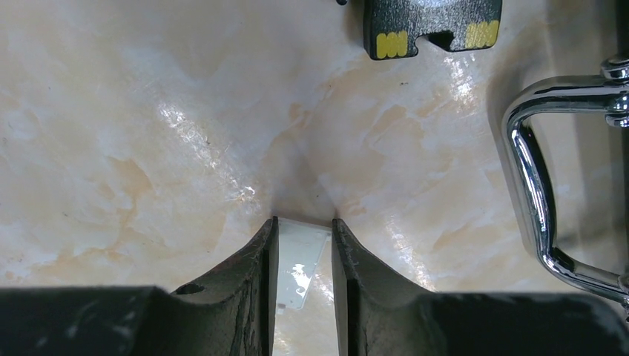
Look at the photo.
Who is nearer to the camera, point (219, 84) or point (367, 285)?
Point (367, 285).
Who is nearer to the camera, point (608, 297) or point (156, 67)?
Point (156, 67).
Who is nearer to the camera, the chrome handle at (530, 186) or point (81, 216)?
The chrome handle at (530, 186).
Distance of point (544, 134) from the lens?
124 millimetres.
Range to point (338, 161)?
132 millimetres.
Quick check: how far is point (156, 67) from the chrome handle at (530, 186)?
149 millimetres.
